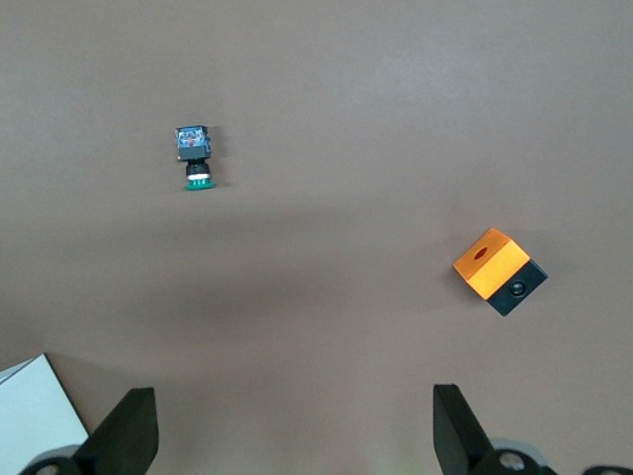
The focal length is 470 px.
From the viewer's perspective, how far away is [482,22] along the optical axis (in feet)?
1.83

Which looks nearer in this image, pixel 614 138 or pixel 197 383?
pixel 614 138

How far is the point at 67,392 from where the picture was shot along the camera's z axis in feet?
2.30

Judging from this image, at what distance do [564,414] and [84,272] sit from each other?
2.314ft

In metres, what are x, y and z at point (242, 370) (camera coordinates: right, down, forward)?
(-0.105, 0.190, 0.680)

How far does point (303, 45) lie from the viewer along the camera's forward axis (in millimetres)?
575

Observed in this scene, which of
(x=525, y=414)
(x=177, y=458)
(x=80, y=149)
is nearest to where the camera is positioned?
(x=80, y=149)

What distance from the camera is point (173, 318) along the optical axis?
0.67 m

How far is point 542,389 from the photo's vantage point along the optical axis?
0.66 m

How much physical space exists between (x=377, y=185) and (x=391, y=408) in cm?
32.2

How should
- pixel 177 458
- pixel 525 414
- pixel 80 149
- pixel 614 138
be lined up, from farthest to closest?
1. pixel 177 458
2. pixel 525 414
3. pixel 80 149
4. pixel 614 138

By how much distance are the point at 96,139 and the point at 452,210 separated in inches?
18.68

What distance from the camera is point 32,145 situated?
0.62 meters

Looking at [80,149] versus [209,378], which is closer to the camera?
[80,149]

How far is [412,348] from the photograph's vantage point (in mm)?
658

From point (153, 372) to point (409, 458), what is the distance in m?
0.39

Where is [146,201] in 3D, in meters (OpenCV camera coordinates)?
(-0.227, -0.048, 0.632)

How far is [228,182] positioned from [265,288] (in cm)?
15.2

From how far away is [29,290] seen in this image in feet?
2.19

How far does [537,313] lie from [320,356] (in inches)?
11.93

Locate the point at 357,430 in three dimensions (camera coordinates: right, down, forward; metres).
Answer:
(0.060, 0.281, 0.692)

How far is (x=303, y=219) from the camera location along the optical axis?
62.6 centimetres

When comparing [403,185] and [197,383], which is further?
[197,383]
